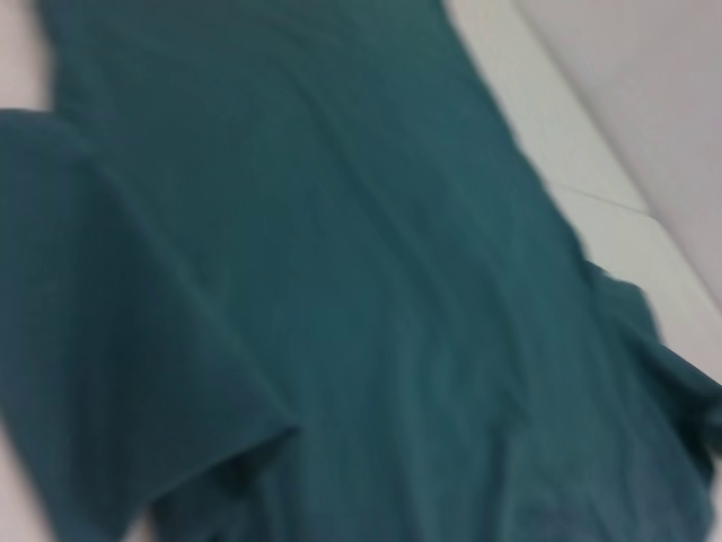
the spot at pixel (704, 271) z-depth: 0.900 meters
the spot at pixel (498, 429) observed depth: 0.422 meters
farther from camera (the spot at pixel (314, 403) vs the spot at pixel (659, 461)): the spot at pixel (659, 461)
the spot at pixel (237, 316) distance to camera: 0.338 meters
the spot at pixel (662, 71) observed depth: 0.939 meters
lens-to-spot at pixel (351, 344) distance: 0.382 meters
